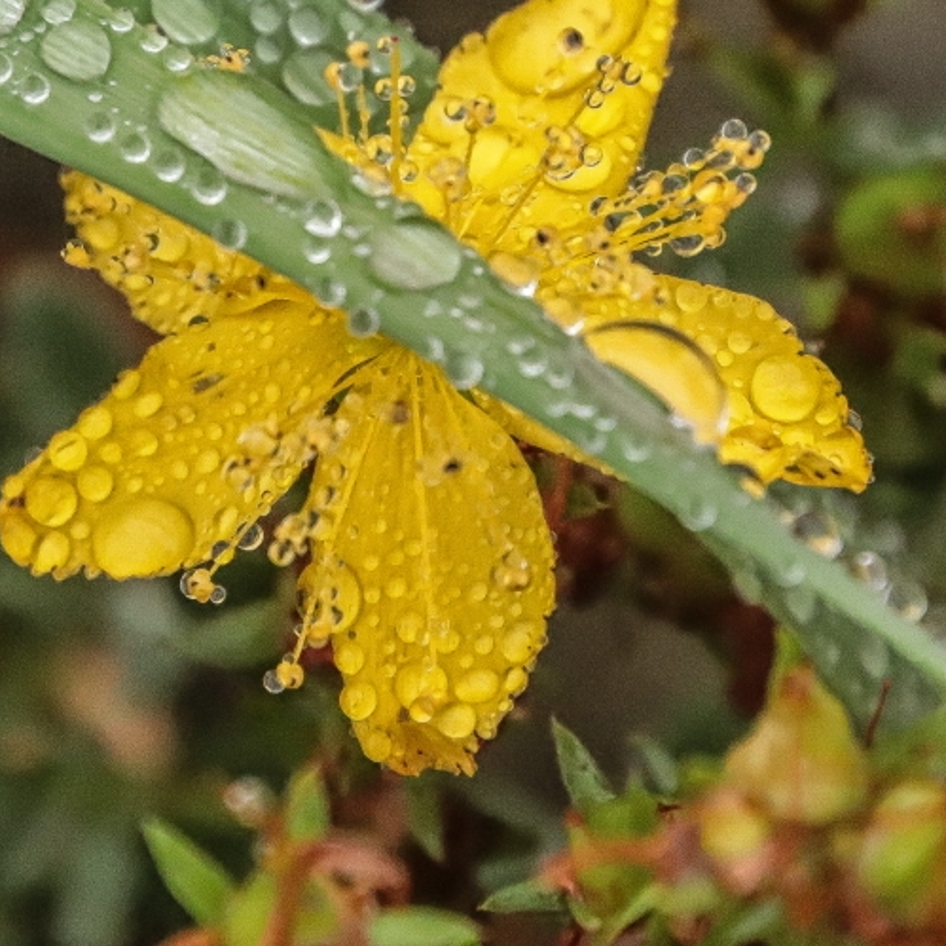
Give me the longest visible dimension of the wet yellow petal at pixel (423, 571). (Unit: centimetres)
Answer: 1.2 centimetres
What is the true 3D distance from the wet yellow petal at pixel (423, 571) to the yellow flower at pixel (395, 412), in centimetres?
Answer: 0.5 centimetres
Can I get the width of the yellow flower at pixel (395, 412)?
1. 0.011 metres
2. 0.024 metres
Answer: 2. 0.024 metres
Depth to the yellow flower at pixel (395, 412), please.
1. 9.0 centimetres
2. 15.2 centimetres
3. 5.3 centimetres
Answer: 1. 9.0 centimetres
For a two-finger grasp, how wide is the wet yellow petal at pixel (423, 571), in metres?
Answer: 0.007 metres
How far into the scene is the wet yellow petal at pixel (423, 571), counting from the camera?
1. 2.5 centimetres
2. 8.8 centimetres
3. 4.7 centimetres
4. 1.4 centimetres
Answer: 2. 8.8 centimetres
